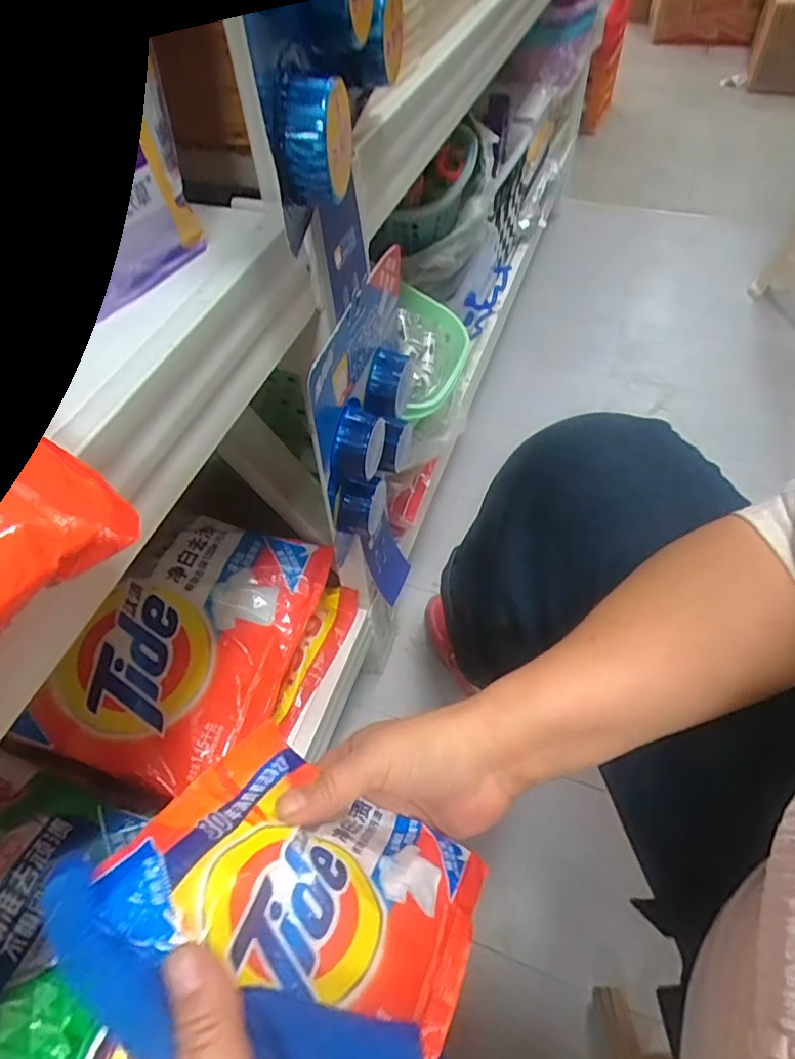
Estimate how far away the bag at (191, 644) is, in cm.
55.0
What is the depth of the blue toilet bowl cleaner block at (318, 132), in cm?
27.9
